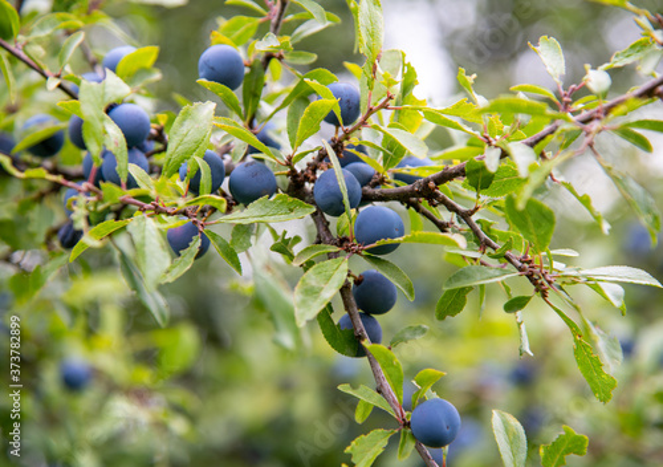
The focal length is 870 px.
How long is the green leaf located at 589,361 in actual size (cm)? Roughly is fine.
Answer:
3 cm.
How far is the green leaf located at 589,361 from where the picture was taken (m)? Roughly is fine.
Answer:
Depth: 0.23 m.
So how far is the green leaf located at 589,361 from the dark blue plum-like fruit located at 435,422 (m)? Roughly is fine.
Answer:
About 0.04 m apart.
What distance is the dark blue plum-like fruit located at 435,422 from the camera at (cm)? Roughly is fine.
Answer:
The dark blue plum-like fruit located at 435,422 sits about 22 cm away.
